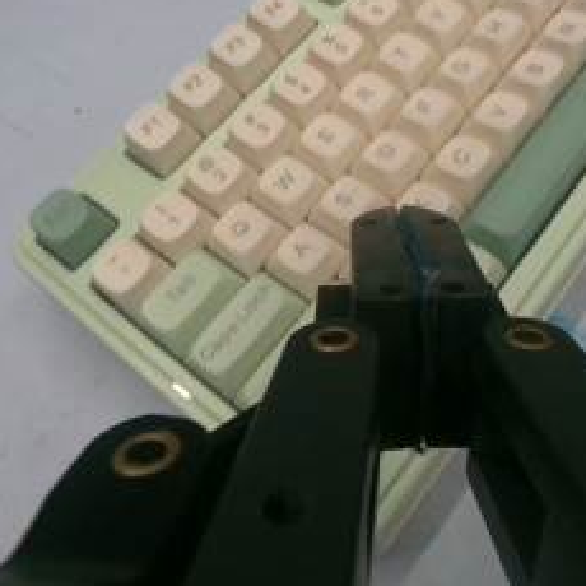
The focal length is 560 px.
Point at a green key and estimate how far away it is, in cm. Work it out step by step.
Location: (75, 225)
Endpoints: (47, 247), (92, 202)
Apparent size = √((92 - 47)² + (247 - 202)²) = 64 px
Real size ≈ 1.8 cm
Distance from the camera = focal length × real size / apparent size = 560 × 1.8 / 64 = 15.8 cm
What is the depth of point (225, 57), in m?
0.174
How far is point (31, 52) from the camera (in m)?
0.258
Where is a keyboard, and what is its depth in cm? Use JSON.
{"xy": [482, 103], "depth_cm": 16.0}
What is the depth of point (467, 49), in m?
0.169
